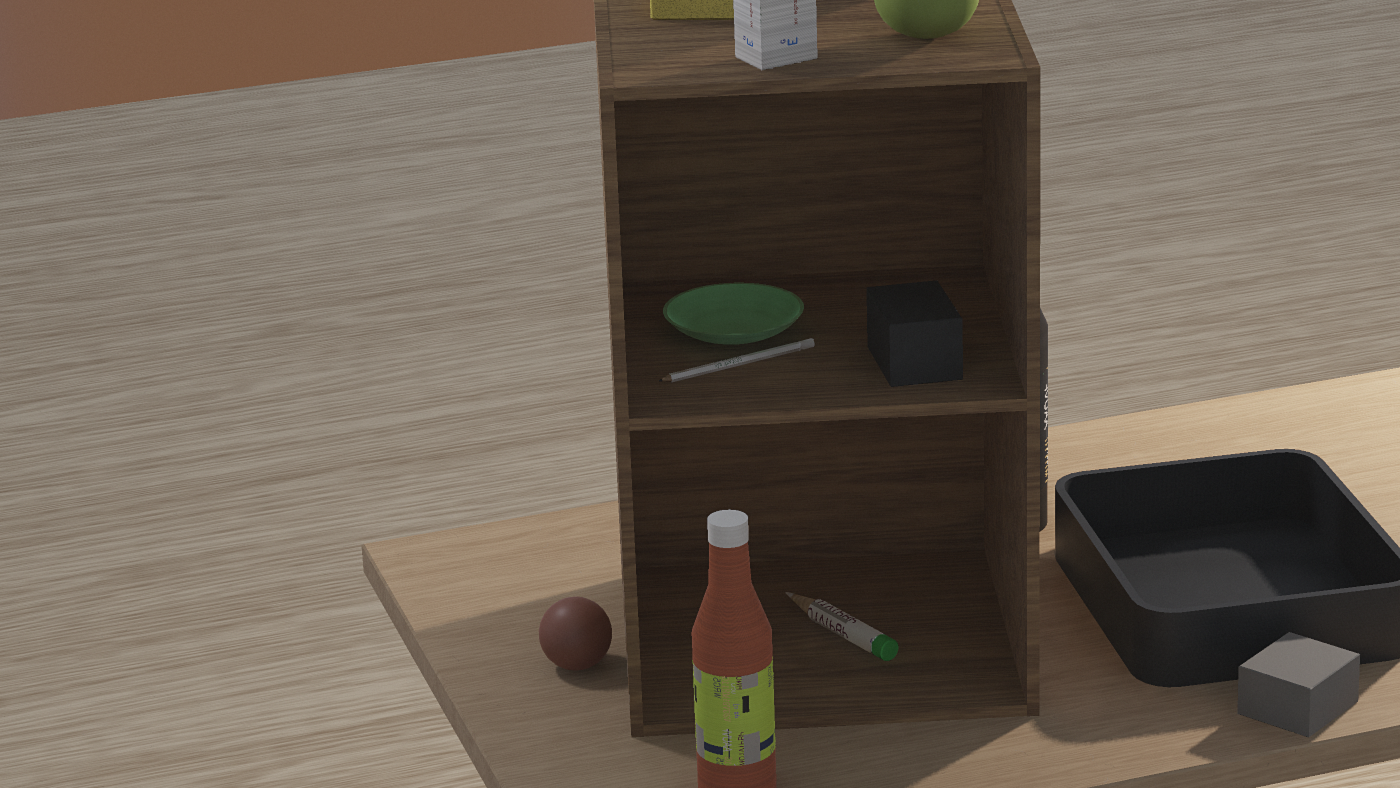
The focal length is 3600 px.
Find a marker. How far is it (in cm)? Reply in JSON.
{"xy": [847, 627], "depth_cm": 294.3}
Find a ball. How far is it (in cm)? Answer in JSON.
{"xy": [575, 633], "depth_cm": 290.9}
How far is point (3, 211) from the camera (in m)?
6.65
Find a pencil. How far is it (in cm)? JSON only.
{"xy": [738, 360], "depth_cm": 281.4}
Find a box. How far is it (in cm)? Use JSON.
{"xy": [914, 333], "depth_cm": 275.3}
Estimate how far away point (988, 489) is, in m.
3.04
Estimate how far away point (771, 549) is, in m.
3.09
